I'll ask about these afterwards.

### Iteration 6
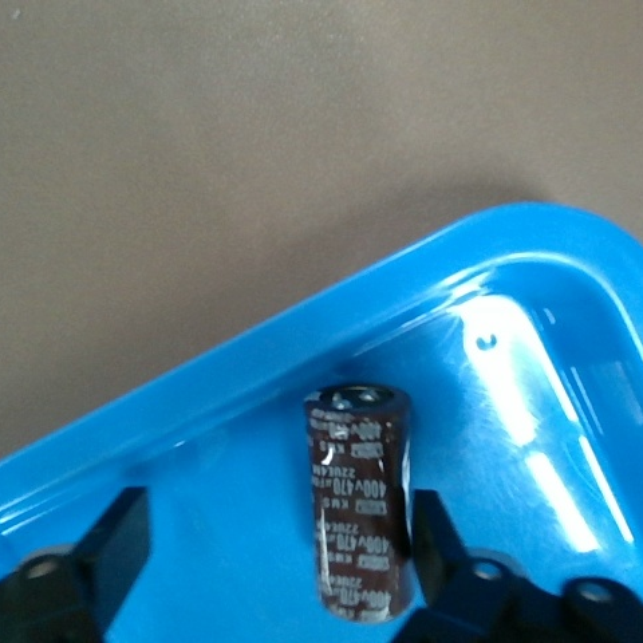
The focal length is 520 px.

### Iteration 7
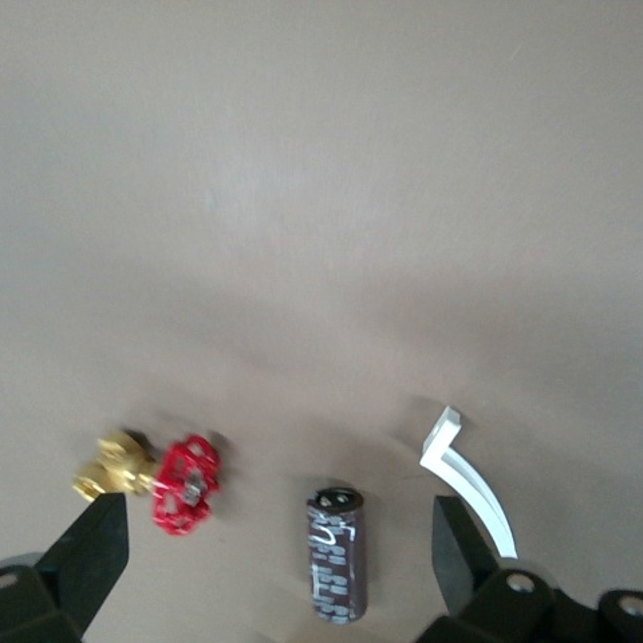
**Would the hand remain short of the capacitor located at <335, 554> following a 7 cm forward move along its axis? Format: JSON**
{"answer": true}

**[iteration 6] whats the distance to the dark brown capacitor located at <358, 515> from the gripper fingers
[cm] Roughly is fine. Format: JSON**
{"answer_cm": 4}

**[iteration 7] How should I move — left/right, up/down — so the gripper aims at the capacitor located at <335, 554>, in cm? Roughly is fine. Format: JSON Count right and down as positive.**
{"right_cm": 2, "down_cm": 6}

